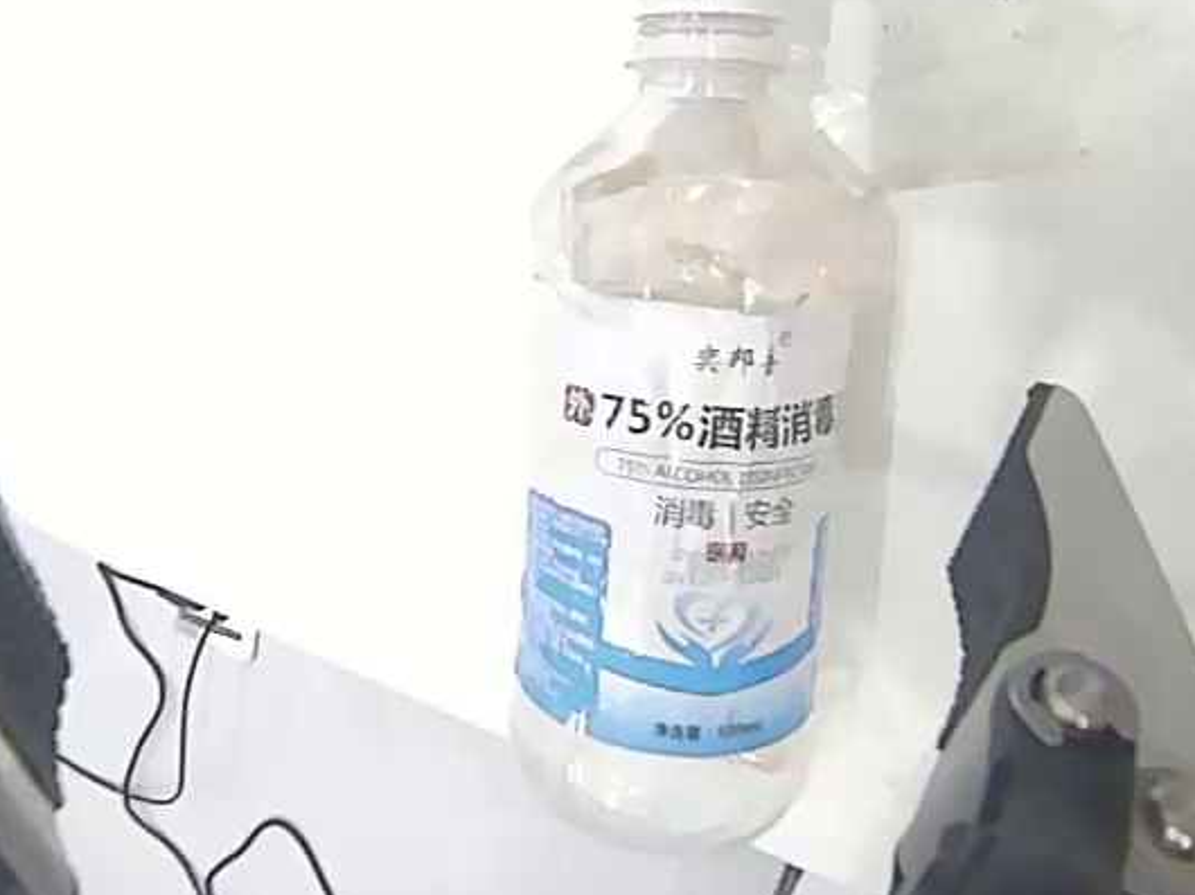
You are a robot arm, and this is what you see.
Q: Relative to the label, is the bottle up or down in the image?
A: up
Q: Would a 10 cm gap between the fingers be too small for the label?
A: nope
